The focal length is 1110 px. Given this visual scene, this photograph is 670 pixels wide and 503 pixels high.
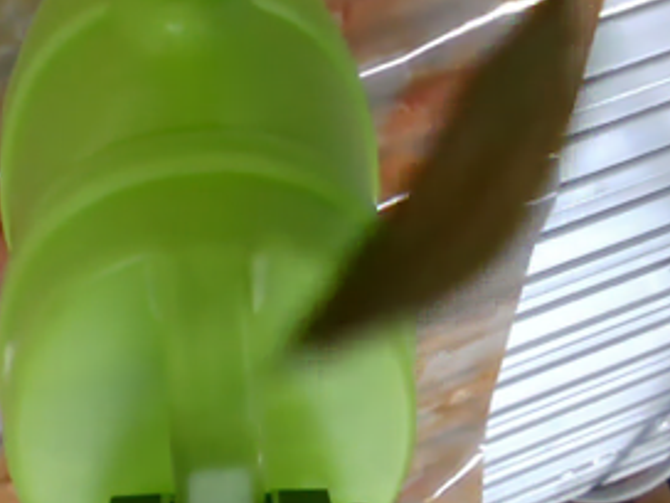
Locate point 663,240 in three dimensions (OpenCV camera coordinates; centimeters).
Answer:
(20.7, -0.7, 73.1)

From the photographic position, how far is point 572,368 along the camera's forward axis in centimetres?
82.3

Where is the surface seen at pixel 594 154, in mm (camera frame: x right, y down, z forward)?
(140, -53, 618)

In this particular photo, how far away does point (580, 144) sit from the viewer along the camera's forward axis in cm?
60.3

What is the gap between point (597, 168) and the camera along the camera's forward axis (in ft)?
2.069

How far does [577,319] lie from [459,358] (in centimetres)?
9.0

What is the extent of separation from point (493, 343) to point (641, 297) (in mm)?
118

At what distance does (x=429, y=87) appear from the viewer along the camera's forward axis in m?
0.511

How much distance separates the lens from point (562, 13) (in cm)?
51.5

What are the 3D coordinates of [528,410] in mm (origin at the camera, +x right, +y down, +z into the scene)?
(142, 117, 844)

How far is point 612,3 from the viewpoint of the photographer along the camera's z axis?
0.526m

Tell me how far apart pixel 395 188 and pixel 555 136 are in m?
0.085

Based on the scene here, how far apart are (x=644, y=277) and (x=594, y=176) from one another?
15.1 cm

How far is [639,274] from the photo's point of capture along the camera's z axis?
0.753 meters

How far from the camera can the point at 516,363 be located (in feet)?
2.544

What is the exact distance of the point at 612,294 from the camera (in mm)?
759
